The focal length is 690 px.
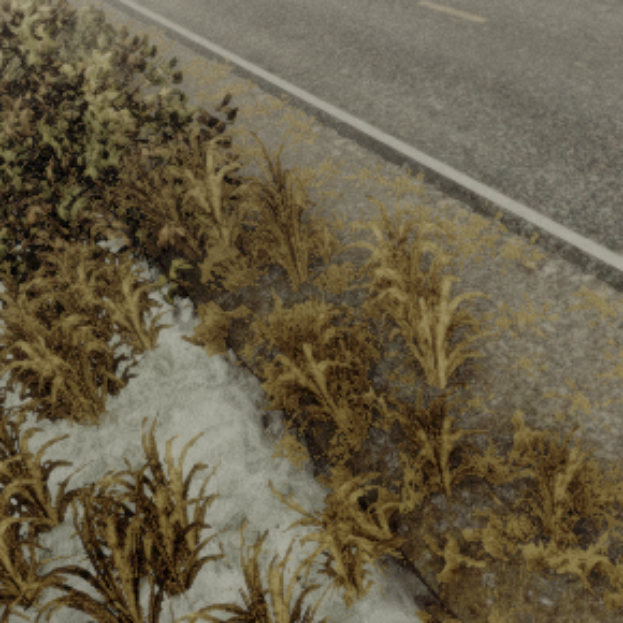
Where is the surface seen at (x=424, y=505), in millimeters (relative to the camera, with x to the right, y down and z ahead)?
(977, 1638, 6390)

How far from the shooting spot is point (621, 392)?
6717 millimetres

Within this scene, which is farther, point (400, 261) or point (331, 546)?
point (400, 261)

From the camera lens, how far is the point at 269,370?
298 inches

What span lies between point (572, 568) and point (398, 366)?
8.38 feet

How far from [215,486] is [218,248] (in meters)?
2.75

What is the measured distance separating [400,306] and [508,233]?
2.19m

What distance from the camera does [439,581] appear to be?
230 inches

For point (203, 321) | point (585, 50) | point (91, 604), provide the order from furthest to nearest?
1. point (585, 50)
2. point (203, 321)
3. point (91, 604)

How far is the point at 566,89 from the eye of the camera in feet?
32.8

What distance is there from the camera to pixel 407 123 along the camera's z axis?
33.6 feet

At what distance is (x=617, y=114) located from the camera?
30.5ft

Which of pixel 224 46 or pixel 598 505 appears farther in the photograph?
pixel 224 46

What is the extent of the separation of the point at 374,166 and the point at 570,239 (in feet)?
10.1

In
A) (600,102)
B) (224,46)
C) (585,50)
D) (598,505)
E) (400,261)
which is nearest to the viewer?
(598,505)

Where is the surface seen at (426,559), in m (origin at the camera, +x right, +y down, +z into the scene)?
(0.95, 2.00, 6.16)

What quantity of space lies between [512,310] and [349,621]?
349 cm

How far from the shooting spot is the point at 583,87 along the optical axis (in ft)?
32.6

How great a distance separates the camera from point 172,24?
14962 millimetres

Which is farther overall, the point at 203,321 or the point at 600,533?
the point at 203,321

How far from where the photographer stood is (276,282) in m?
8.59

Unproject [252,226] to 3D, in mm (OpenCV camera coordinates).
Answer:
(-828, -1224, 9441)

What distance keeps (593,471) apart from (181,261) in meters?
5.14
